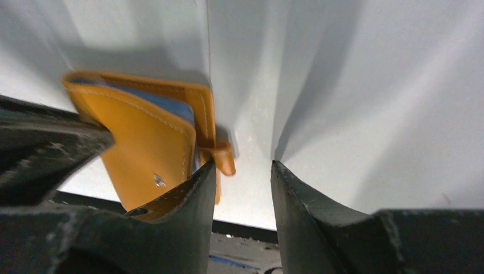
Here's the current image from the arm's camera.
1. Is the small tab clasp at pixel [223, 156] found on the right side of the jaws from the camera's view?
no
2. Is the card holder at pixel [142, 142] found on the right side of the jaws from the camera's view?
no
